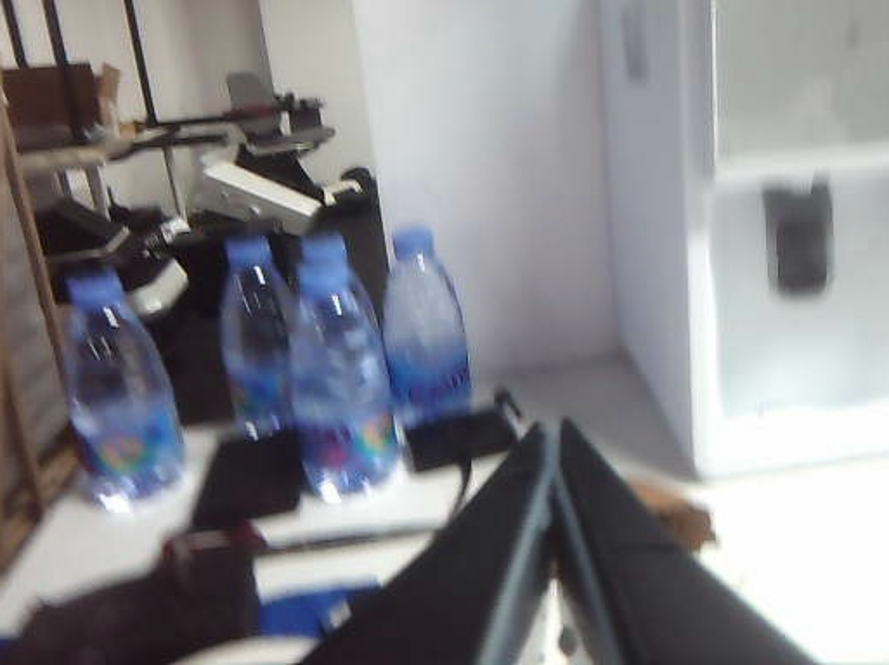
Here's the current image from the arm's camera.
Please tell me how long the bottle near column 116, row 383 is. Answer: 17.0 centimeters
What's the camera depth reading for the bottle near column 116, row 383? Answer: 58.4 centimeters
